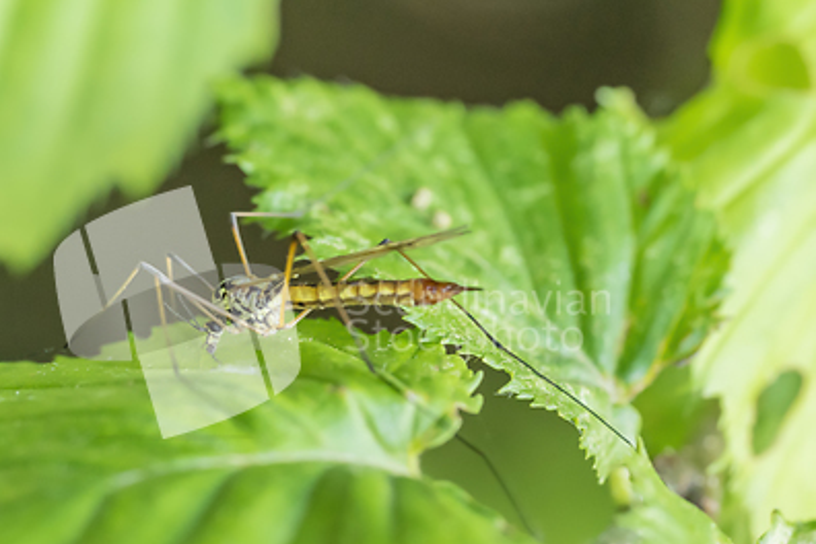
camera range to the crane fly at (x=326, y=291): 6.2 cm.
